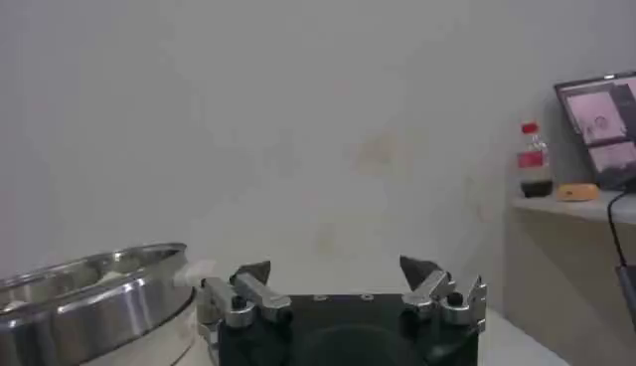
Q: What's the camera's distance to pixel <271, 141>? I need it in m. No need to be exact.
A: 0.72 m
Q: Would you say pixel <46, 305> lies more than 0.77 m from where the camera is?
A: Nope
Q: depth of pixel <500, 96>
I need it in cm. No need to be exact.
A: 78 cm
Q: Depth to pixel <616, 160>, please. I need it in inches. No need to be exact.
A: 29 in
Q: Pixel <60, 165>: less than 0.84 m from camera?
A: Yep
